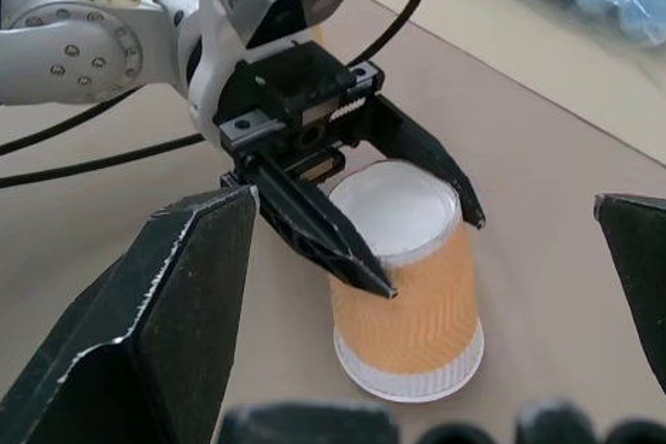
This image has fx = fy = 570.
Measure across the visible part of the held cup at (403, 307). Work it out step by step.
Physical span ≈ 10.8 cm
Edges: (382, 161), (418, 402)
Span in pixels = √((418 - 382)² + (402 - 161)²) = 244 px
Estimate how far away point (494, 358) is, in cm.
27.3
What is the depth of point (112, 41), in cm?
25.3
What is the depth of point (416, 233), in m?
0.21
